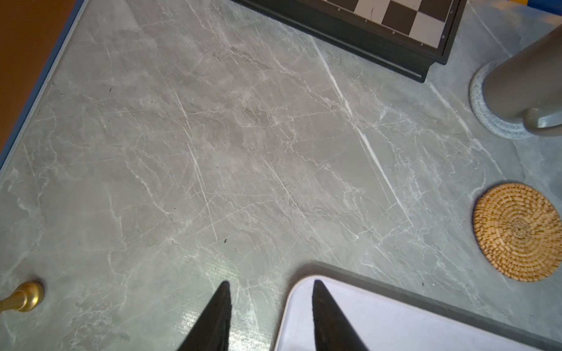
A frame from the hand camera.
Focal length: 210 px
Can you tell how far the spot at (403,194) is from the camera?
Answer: 265 mm
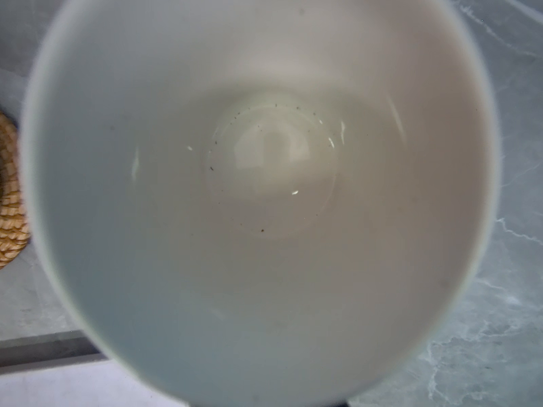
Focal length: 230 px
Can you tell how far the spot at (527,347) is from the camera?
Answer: 152 mm
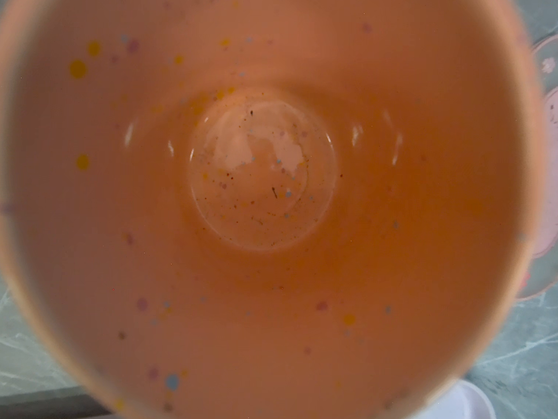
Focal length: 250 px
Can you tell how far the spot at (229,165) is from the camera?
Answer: 121 mm
